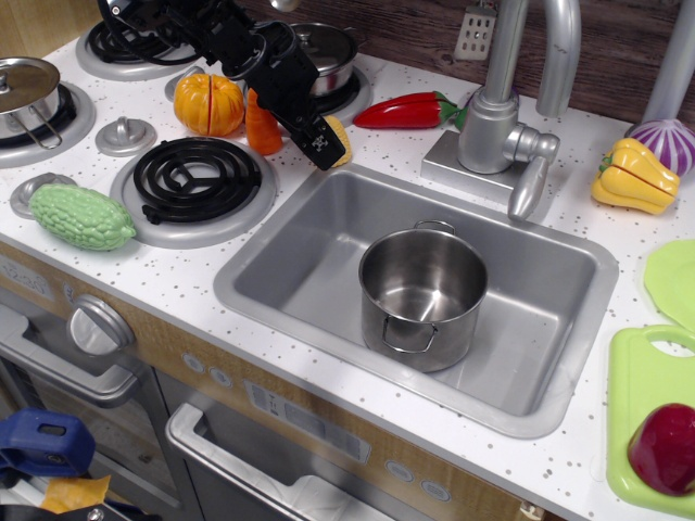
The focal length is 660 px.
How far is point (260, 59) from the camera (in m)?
0.474
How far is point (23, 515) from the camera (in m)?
0.260
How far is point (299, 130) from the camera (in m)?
0.507
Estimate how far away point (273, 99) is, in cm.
50.3
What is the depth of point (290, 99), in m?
0.508
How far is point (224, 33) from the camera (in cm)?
45.8
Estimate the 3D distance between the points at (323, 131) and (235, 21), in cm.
10.3
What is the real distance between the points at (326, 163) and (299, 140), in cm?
4.3
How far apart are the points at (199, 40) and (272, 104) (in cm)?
6.9
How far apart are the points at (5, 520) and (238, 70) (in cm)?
33.1
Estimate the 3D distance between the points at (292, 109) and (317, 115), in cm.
2.0
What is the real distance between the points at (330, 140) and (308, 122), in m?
0.045
